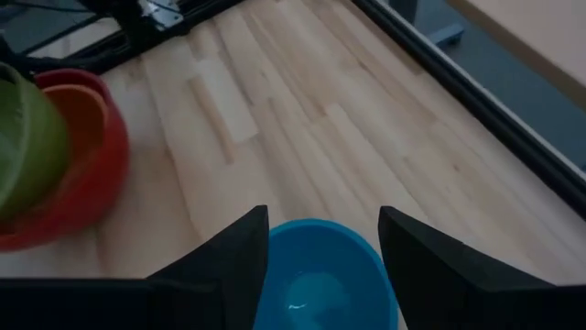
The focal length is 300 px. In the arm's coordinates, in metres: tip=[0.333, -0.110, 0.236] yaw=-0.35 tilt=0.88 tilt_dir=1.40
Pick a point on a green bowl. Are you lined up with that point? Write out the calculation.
Green bowl: pixel (22, 146)
Where the gripper would land if lowered straight down: (353, 288)
Error right in the picture ~ -0.324 m
Error up in the picture ~ 0.131 m
Picture right, in the arm's axes = (cos(yaw), sin(yaw)) = (cos(-0.35), sin(-0.35)) = (0.939, -0.343)
Picture up, in the arm's axes = (-sin(yaw), cos(yaw)) = (0.343, 0.939)
Move = error right * picture right + error up * picture up = -0.324 * (0.939, -0.343) + 0.131 * (0.343, 0.939) = (-0.259, 0.234) m
Goal = tip + move = (0.333, -0.110) + (-0.259, 0.234) = (0.074, 0.124) m
Distance to move = sqrt((-0.259)**2 + 0.234**2) = 0.349 m
Lined up (within 0.02 m)? 0.349 >= 0.02, so no
